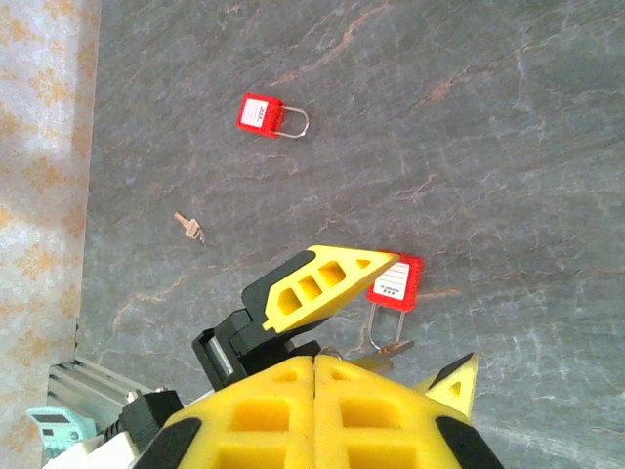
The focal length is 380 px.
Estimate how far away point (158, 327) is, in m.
0.502
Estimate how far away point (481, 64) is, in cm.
30.5
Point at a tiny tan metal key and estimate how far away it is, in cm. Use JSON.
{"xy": [193, 232], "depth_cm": 46.9}
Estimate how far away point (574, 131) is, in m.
0.271
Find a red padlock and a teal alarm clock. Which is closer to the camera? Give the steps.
Red padlock: pixel (261, 112), depth ≈ 39.5 cm
Teal alarm clock: pixel (63, 427), depth ≈ 55.8 cm
Comparison: 39.5 < 55.8
Answer: red padlock
